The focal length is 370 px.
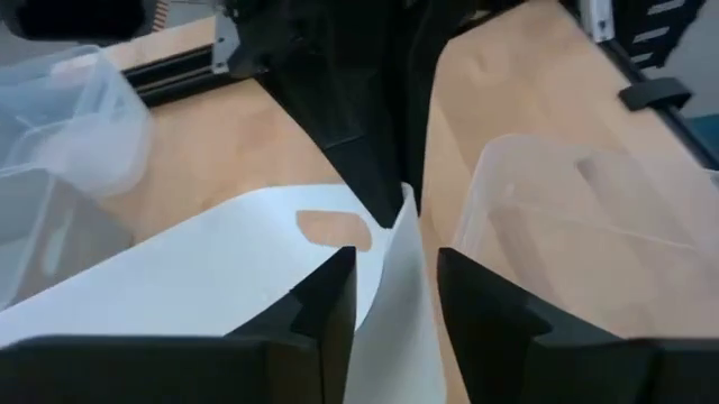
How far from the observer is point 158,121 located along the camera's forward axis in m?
0.472

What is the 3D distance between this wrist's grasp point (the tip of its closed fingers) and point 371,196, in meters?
0.031

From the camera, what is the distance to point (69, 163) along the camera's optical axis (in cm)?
34.0

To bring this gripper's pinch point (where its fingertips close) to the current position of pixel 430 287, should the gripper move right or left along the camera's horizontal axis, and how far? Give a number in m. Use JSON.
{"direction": "right", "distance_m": 0.046}

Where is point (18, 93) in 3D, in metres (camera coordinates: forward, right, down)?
(0.413, -0.394, -0.129)

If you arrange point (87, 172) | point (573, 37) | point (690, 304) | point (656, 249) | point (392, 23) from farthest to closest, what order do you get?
1. point (573, 37)
2. point (87, 172)
3. point (656, 249)
4. point (690, 304)
5. point (392, 23)

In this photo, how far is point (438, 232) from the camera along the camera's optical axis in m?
0.324

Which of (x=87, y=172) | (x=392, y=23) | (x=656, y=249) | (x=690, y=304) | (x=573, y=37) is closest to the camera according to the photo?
(x=392, y=23)

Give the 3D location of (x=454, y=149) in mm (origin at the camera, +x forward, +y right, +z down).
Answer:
(365, 92, -56)

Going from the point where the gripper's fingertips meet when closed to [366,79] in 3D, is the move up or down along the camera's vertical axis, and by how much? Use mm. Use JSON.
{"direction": "up", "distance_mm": 60}

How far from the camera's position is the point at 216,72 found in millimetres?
467

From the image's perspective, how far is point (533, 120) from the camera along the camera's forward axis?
0.366 metres

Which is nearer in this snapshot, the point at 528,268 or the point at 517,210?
the point at 528,268

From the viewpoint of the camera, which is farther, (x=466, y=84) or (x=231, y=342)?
(x=466, y=84)

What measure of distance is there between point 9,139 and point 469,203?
1.831ft

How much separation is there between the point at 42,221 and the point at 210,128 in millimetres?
210

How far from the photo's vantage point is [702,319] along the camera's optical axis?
10.06 inches

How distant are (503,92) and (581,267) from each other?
0.663 feet

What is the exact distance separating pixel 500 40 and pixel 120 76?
449mm

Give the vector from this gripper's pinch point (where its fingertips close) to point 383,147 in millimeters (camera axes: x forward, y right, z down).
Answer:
(16, -3, -39)

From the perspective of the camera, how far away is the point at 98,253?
327 mm

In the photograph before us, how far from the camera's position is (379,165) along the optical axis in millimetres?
125

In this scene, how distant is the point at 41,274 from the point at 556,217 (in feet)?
1.350

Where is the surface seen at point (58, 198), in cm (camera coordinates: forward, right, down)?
(29.6, -25.0, -0.6)

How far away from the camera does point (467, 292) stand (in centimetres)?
8.2

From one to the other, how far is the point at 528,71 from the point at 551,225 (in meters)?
0.190
